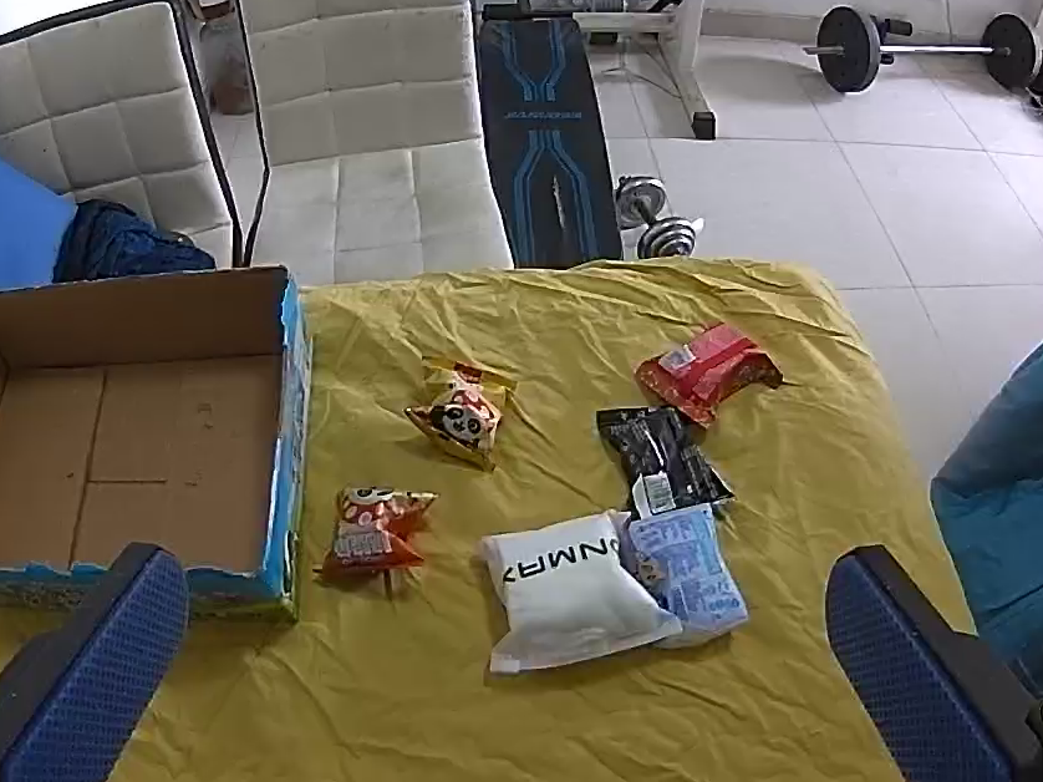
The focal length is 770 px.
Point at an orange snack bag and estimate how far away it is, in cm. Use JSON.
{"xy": [376, 534], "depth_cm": 53.0}
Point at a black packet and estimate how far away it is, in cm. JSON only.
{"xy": [662, 463], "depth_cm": 59.3}
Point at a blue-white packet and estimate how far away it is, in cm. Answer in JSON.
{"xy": [687, 563], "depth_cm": 51.3}
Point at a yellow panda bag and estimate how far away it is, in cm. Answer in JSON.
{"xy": [463, 420], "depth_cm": 60.1}
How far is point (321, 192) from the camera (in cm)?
129.8
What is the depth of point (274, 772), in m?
0.453
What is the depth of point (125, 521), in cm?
56.8
